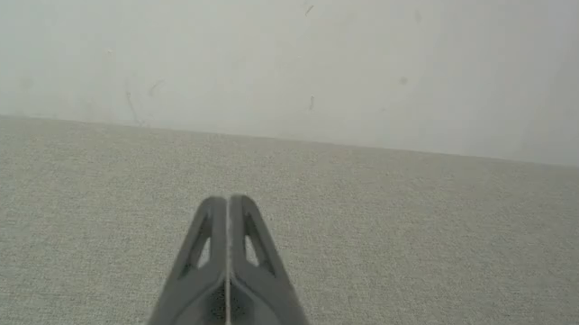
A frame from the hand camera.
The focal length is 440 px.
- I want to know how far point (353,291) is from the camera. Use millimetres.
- Roughly 286 millimetres
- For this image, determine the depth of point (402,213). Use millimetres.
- Roughly 383 millimetres
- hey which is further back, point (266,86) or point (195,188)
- Point (266,86)
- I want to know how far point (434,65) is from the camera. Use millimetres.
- Roughly 663 millimetres
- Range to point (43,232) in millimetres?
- Roughly 288 millimetres
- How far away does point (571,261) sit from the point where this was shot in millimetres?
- Roughly 358 millimetres
